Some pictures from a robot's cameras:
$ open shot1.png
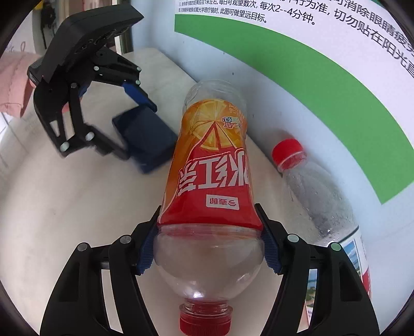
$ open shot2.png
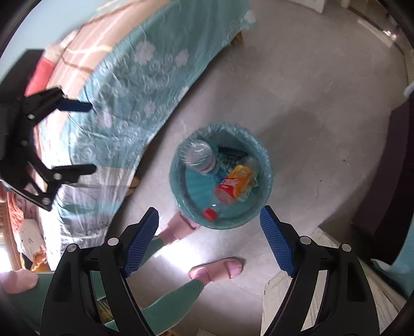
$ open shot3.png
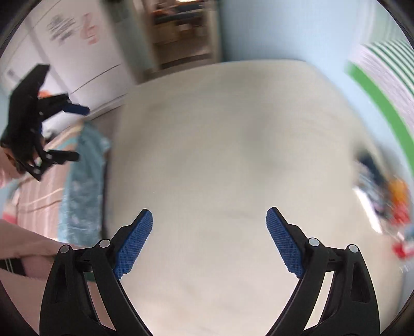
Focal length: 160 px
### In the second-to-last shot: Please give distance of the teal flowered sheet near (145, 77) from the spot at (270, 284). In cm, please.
77.0 cm

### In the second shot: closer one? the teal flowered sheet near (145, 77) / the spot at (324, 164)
the teal flowered sheet near (145, 77)

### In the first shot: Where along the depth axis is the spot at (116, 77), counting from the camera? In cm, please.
12.1 cm

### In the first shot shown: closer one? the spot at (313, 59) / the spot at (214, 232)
the spot at (214, 232)

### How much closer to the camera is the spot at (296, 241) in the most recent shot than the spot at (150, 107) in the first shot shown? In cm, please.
10.8 cm

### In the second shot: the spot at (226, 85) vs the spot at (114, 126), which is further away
the spot at (226, 85)

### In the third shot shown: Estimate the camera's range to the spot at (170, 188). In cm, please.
23.0 cm

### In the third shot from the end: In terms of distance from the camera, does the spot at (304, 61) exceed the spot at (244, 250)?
yes

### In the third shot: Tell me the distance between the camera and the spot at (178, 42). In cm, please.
181.7 cm

